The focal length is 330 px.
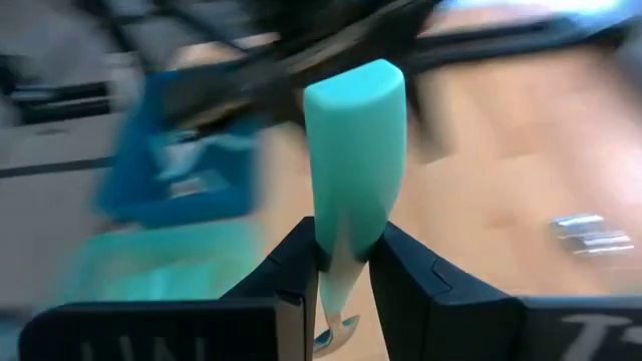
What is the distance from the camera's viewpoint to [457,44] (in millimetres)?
551

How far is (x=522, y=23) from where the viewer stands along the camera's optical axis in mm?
572

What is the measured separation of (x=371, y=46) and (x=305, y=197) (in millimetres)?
277

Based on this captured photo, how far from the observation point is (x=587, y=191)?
0.38 metres

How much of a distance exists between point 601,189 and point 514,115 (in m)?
0.14

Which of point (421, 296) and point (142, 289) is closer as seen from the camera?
point (421, 296)

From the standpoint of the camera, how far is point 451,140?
0.45 m

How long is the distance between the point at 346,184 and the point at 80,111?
2.200 ft

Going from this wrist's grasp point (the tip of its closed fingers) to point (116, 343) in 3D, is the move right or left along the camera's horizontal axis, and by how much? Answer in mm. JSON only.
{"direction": "left", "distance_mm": 32}

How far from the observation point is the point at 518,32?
1.830 feet

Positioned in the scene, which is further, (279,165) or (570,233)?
(279,165)

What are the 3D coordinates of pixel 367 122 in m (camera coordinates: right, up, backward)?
(0.010, 0.012, -0.066)

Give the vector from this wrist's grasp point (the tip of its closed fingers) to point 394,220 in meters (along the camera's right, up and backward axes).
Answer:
(0.078, -0.027, -0.275)

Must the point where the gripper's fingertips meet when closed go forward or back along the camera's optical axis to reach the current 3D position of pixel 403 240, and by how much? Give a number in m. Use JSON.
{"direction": "back", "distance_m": 0.023}

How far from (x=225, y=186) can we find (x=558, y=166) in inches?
16.71

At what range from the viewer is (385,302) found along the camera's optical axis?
8.6 centimetres

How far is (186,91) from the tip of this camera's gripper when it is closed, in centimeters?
10.1

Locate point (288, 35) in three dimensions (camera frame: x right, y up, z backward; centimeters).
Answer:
(-1.5, 6.9, -15.5)

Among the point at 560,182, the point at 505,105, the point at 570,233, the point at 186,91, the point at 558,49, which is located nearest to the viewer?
the point at 186,91

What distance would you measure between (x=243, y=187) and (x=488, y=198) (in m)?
0.29

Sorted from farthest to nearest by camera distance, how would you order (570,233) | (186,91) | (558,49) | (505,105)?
(558,49)
(505,105)
(570,233)
(186,91)

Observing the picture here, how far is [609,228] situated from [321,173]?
0.42 metres

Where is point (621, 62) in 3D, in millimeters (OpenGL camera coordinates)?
(459, 180, -493)

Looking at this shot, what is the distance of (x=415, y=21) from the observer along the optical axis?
15.4cm

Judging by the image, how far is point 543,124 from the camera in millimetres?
446

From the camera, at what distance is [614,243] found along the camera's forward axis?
1.111 ft
